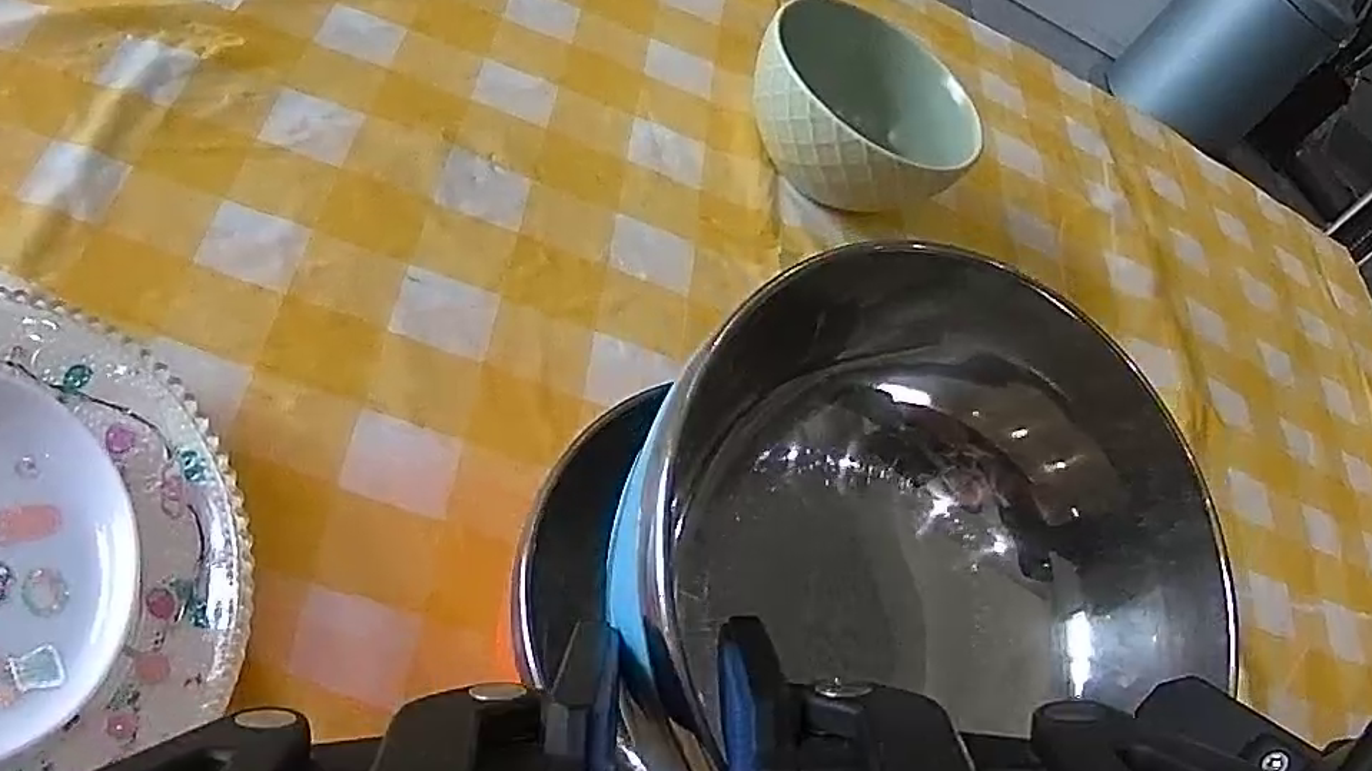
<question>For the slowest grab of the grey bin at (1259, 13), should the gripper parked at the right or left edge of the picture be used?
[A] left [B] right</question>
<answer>[A]</answer>
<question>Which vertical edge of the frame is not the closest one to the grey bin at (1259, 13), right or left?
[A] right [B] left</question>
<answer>[B]</answer>
